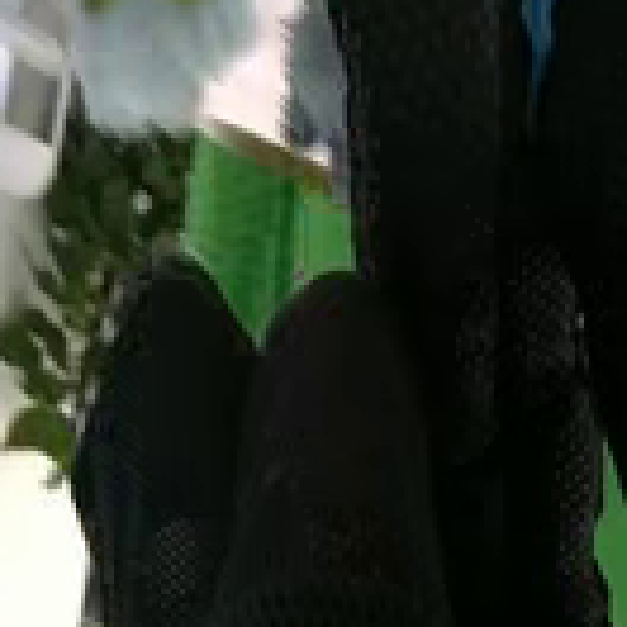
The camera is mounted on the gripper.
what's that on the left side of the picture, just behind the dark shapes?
leafy plant
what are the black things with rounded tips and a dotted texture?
they look like the gripper's fingers.
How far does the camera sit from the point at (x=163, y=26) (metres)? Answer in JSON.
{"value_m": 0.14}
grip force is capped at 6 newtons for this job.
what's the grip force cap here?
it's capped at 6 newtons.
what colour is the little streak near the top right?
it's blue.
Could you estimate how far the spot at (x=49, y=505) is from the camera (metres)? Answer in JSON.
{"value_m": 2.95}
